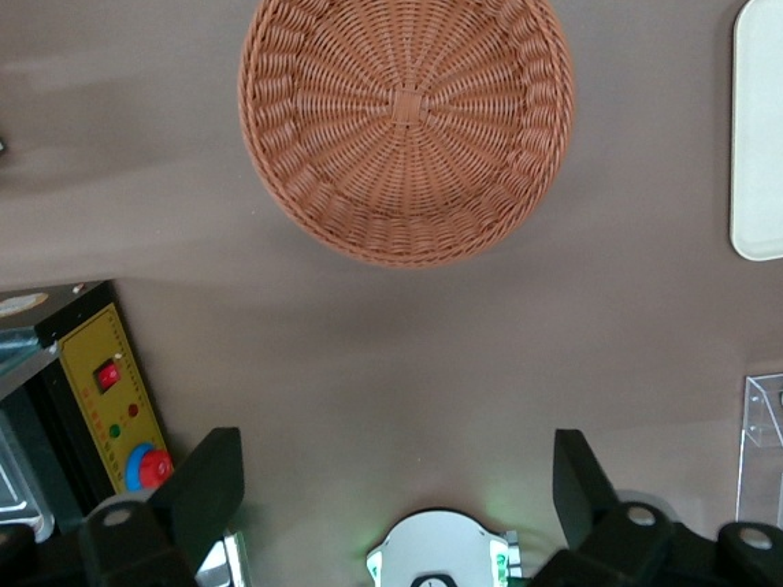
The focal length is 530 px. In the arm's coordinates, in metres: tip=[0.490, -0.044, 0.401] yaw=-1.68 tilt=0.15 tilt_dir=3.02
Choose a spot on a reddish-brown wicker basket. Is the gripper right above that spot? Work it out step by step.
Reddish-brown wicker basket: at (407, 97)
Spot straight below the gripper: (427, 198)
Gap right in the picture ≈ -0.017 m
Gap up in the picture ≈ 0.097 m
Picture right, in the arm's axes = (cos(yaw), sin(yaw)) = (cos(-1.68), sin(-1.68)) = (-0.109, -0.994)
Picture up, in the arm's axes = (-sin(yaw), cos(yaw)) = (0.994, -0.109)
Move = gap right × picture right + gap up × picture up = -0.017 × (-0.109, -0.994) + 0.097 × (0.994, -0.109) = (0.098, 0.006) m
Target = tip + move = (0.490, -0.044) + (0.098, 0.006) = (0.588, -0.038) m
Distance to move = √(0.098² + 0.006²) = 0.098 m
Lined up (within 0.02 m)? 0.098 ≥ 0.02, so no
